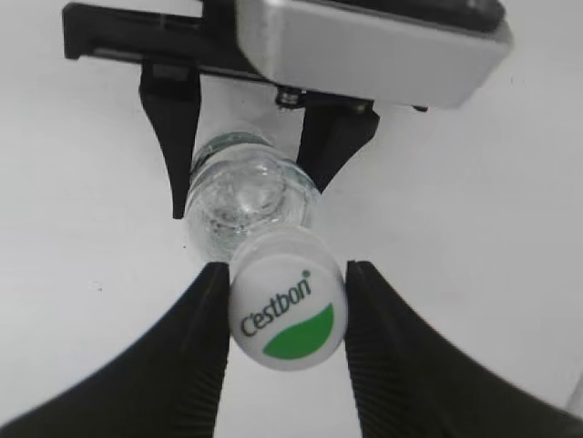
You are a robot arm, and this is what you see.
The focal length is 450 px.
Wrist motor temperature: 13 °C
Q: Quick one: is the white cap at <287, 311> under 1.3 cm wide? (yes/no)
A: No
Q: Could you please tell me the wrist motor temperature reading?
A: 13 °C
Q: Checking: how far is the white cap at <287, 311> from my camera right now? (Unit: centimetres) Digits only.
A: 10.5
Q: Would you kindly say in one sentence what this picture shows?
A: The picture shows a clear bottle with a white cap between dark gripper fingers, over a pale surface.
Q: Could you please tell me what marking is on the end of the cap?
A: It has the word "Cestbon" in dark green above a green leaf-like shape.
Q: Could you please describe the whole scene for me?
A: A clear plastic bottle with a white cap is seen from the cap end above a pale surface. Black gripper fingers attached to a grey and black device are on either side of the bottle at the top. Two more dark, blurry fingers reach in from the bottom, on either side of the cap.
